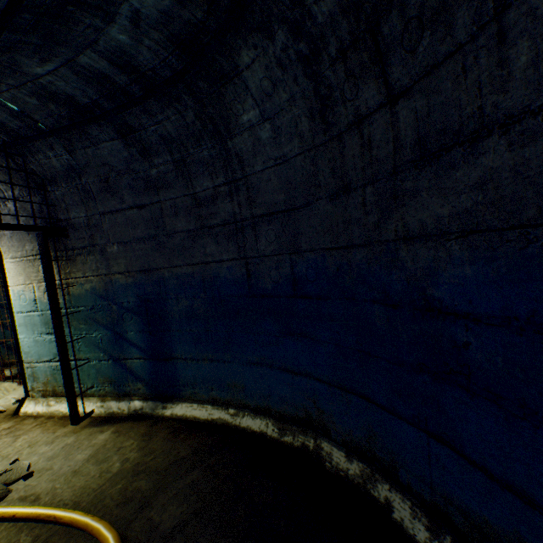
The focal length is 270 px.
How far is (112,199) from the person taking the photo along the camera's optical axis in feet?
9.46

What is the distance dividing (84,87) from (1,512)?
313 centimetres

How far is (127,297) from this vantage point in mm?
3006

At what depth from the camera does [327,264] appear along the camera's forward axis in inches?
72.4

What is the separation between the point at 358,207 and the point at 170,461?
247 centimetres

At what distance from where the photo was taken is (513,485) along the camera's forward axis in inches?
40.5

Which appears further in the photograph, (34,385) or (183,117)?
(34,385)

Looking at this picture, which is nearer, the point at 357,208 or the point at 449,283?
the point at 449,283

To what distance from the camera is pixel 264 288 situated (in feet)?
7.61

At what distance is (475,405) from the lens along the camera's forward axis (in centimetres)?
113

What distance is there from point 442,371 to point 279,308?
1227 millimetres

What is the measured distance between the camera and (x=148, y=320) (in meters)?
2.96

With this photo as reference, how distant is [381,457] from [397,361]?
712mm

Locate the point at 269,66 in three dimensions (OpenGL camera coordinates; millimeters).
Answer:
(-13, 1278, -1693)

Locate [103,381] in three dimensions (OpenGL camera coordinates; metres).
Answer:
(-1.98, -1.29, -3.19)

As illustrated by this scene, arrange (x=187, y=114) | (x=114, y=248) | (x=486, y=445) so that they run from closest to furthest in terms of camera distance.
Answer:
1. (x=486, y=445)
2. (x=187, y=114)
3. (x=114, y=248)

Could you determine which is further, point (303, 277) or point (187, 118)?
point (187, 118)

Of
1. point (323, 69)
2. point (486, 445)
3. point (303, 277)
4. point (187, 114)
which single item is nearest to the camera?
point (486, 445)

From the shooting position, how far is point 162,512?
1.80 meters

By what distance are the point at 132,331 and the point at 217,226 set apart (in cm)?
160

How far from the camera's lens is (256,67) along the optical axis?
1.74 metres

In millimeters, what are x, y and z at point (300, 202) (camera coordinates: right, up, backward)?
(210, 497, -1952)

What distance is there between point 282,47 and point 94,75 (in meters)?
1.43
